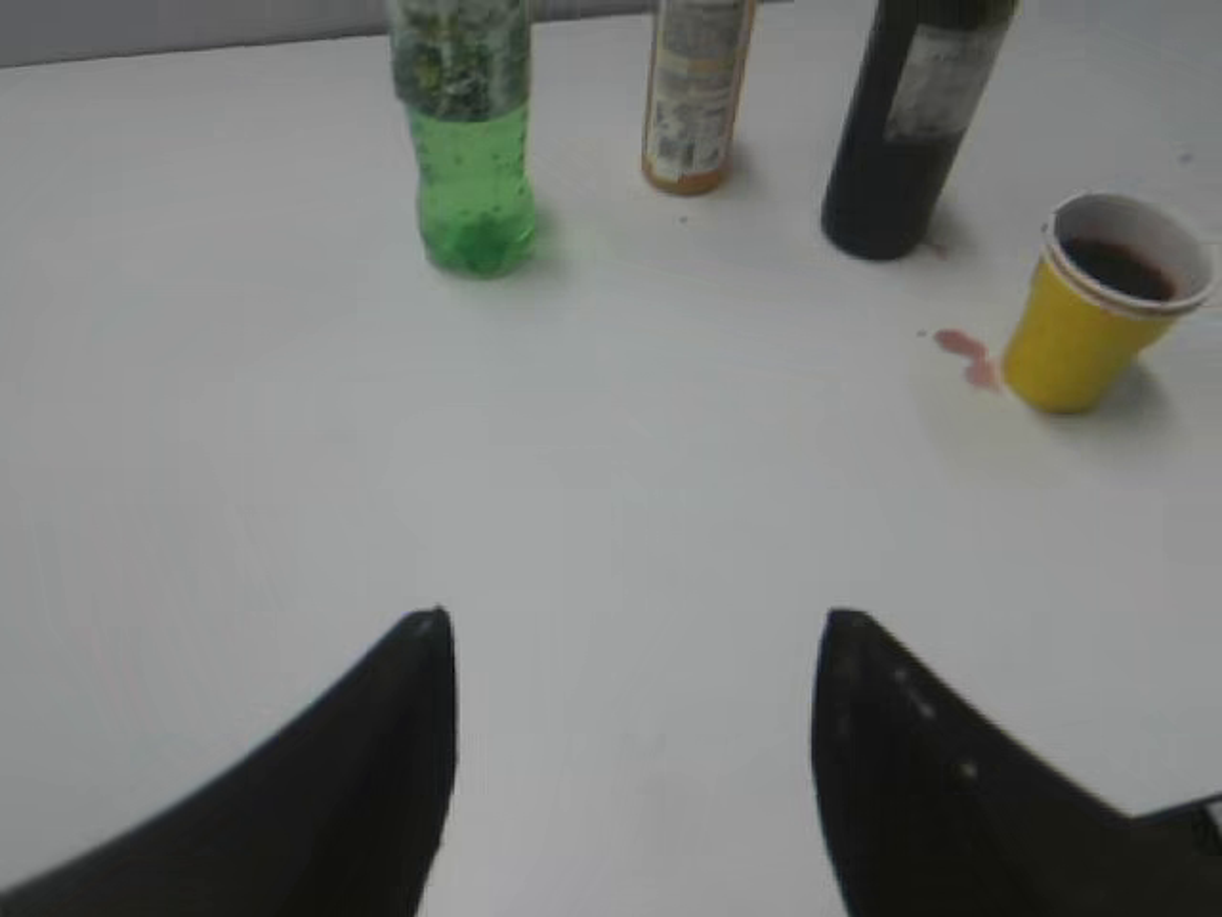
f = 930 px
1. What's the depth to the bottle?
43.8 cm.
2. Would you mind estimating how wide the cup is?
6.0 cm.
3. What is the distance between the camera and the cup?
38.5 cm.
